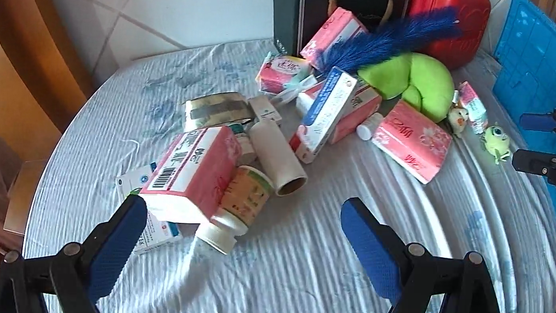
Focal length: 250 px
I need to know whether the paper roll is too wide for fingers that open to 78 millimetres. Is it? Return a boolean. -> False
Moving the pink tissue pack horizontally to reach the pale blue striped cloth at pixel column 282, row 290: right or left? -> Right
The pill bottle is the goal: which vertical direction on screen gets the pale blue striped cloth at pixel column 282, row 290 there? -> Up
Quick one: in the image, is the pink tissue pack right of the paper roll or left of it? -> Left
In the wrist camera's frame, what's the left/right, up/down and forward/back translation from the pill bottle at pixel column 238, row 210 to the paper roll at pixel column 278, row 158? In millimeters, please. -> Right 50 millimetres / up 52 millimetres / forward 47 millimetres
